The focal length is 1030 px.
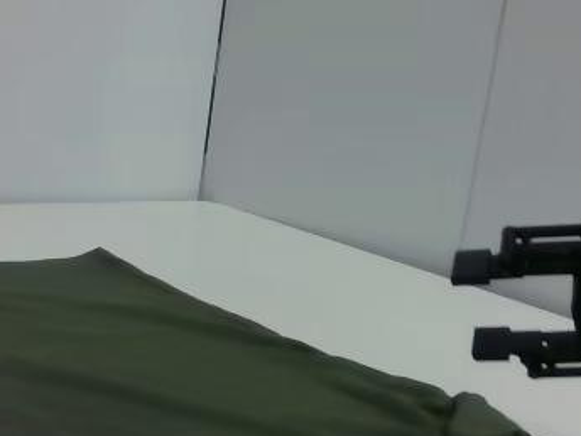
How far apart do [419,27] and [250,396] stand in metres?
0.566

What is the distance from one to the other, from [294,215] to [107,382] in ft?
1.997

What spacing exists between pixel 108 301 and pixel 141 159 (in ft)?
1.468

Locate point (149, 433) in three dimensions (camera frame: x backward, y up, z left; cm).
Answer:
(-56.7, -12.0, 7.8)

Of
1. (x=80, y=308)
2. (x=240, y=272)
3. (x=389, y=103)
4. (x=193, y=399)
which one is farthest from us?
(x=389, y=103)

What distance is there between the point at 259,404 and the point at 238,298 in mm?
251

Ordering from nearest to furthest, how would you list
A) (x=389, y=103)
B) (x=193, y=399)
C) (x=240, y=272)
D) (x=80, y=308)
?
(x=193, y=399), (x=80, y=308), (x=240, y=272), (x=389, y=103)

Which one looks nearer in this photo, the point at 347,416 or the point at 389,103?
the point at 347,416

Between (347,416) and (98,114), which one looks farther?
(98,114)

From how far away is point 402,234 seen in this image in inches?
44.31

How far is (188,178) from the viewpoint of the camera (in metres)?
1.285

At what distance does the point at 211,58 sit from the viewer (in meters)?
1.263

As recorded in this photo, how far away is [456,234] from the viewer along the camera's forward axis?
1.085 metres

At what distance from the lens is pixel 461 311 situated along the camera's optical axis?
37.58 inches

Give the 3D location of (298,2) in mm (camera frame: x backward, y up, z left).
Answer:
(-1190, 248, -8)

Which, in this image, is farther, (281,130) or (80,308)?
(281,130)

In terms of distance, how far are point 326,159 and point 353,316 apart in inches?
13.19

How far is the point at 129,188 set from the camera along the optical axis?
121.9 cm

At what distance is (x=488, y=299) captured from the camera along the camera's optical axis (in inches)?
40.43

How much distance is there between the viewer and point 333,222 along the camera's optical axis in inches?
46.60

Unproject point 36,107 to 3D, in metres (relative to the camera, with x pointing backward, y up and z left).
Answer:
(-1.099, 0.121, 0.276)

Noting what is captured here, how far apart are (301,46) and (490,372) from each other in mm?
532

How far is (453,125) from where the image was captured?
1077mm
